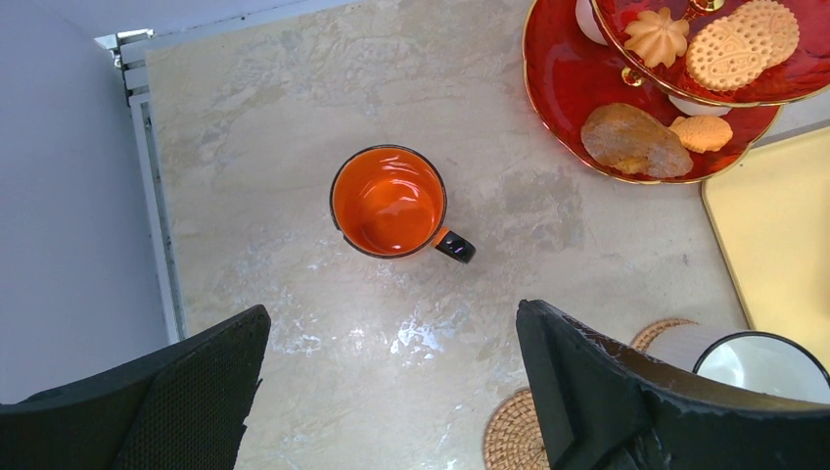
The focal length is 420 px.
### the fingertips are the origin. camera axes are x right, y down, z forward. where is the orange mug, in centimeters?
(-2.4, -6.4, 25.4)

